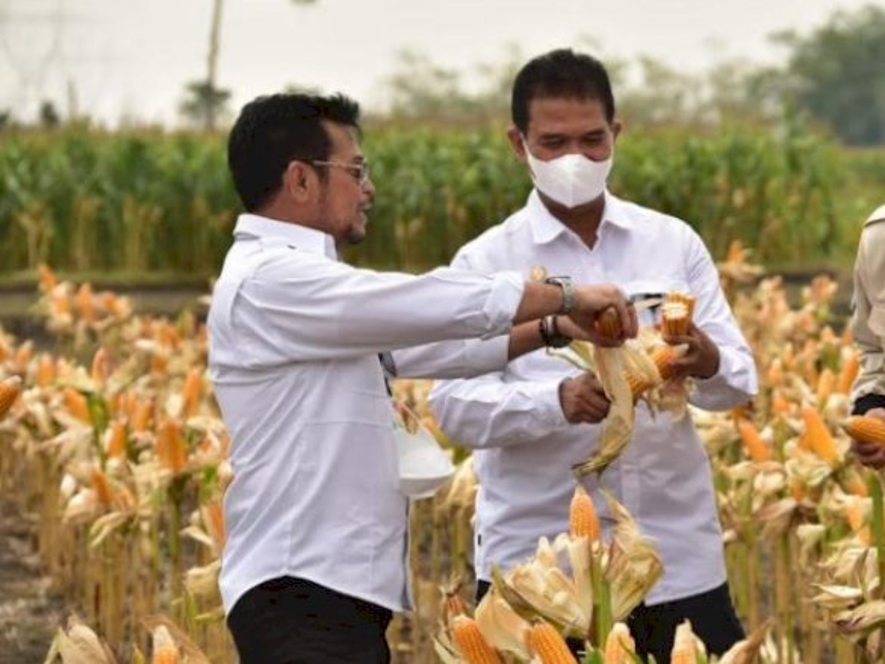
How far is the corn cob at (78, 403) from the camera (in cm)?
900.8
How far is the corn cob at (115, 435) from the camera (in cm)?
830.5
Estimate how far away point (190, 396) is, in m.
8.71
